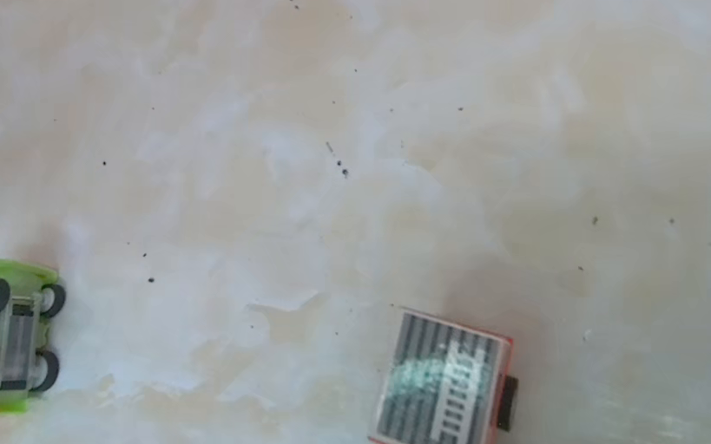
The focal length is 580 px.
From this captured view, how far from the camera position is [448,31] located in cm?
19.5

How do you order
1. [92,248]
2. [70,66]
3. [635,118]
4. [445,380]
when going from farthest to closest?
[70,66] > [92,248] > [635,118] > [445,380]

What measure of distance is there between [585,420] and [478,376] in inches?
1.68

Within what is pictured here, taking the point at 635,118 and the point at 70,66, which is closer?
the point at 635,118

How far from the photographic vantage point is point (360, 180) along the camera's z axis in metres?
0.194

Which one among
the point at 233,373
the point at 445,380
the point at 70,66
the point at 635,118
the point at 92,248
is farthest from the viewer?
the point at 70,66

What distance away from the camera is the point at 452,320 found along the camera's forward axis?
0.576ft

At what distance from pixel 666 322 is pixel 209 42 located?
0.181 metres

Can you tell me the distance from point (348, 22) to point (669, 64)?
106 millimetres

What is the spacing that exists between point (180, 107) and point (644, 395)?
0.587ft

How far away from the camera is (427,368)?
14.1 cm

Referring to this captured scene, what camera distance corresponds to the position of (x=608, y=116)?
0.173 m

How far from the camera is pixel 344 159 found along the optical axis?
19.7 cm

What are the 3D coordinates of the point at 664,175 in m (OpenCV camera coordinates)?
(0.088, -0.013, 0.165)

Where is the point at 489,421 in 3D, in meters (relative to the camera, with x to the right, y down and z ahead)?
(0.030, 0.041, 0.135)

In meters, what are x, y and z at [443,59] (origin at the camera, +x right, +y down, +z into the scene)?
(0.030, -0.053, 0.194)

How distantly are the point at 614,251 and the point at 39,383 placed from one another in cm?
19.4

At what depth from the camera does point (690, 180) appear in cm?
16.3

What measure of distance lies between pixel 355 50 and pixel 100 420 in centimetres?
14.8

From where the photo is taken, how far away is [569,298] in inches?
6.58

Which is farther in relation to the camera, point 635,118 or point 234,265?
point 234,265

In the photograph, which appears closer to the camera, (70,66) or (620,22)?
(620,22)

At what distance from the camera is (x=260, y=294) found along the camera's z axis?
197mm
